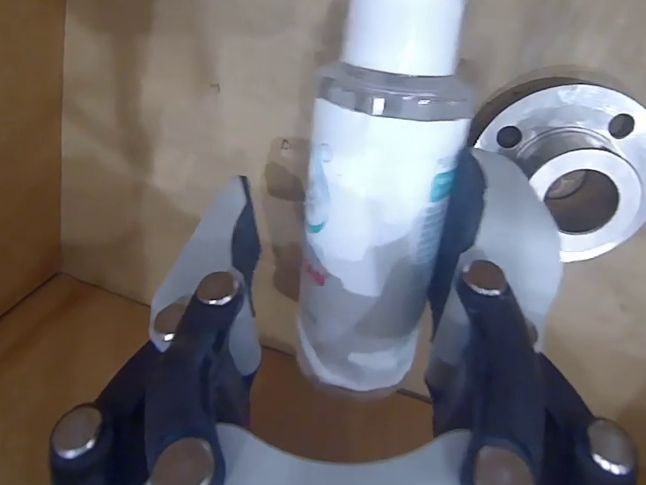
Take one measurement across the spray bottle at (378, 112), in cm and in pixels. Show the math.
True span ≈ 3.7 cm
Opposite edges: (314, 107), (469, 121)
Span in pixels = √((469 − 314)² + (121 − 107)²) = 156 px
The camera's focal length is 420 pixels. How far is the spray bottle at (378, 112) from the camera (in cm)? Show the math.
Depth = focal length × true span ÷ span in pixels = 420 × 3.7 ÷ 156 = 10.0 cm
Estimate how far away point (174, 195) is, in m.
0.148
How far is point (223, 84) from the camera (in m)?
0.130
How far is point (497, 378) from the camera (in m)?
0.068
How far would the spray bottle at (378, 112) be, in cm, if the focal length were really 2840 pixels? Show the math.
Depth = focal length × true span ÷ span in pixels = 2840 × 3.7 ÷ 156 = 67.4 cm
